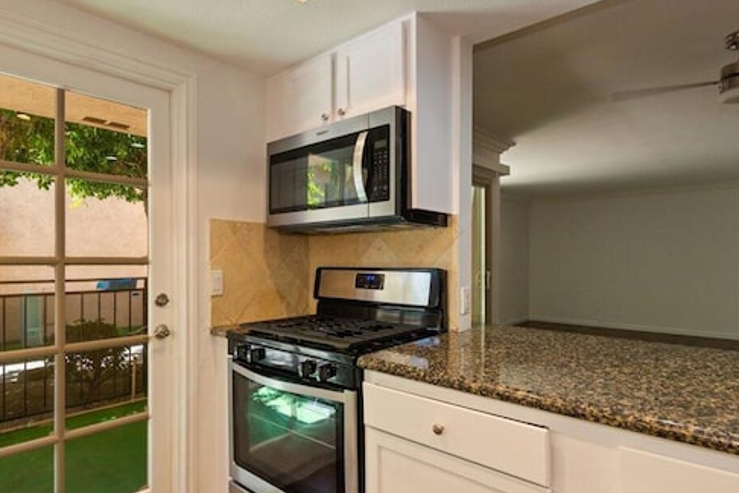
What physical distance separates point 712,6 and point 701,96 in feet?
4.89

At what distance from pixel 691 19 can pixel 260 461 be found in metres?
2.78

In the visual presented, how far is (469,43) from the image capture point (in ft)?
6.58

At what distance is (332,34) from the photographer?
187 cm

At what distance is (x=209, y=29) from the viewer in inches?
69.8

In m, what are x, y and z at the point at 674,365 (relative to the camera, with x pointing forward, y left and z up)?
(1.35, -0.87, -0.35)

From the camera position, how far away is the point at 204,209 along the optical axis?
197cm

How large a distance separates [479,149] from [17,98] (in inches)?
138

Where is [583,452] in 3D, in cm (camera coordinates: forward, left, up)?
(105, -48, -48)

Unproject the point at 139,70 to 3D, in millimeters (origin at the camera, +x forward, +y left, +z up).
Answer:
(1766, 965, 732)

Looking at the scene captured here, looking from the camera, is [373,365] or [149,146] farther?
[149,146]

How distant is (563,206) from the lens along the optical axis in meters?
8.65

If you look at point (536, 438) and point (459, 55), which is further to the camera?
point (459, 55)

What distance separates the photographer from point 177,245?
1.88 meters

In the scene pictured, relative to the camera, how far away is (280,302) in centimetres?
229

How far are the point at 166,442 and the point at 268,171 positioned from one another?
1.34 metres

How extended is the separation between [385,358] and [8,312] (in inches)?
52.4

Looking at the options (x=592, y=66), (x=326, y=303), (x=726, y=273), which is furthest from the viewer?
(x=726, y=273)

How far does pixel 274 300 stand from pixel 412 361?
1.08 m

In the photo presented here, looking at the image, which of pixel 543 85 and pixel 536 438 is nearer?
pixel 536 438

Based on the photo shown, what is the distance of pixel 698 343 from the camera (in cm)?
679

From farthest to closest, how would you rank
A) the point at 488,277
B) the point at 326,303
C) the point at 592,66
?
the point at 488,277
the point at 592,66
the point at 326,303

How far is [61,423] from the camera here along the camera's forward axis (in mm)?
1544
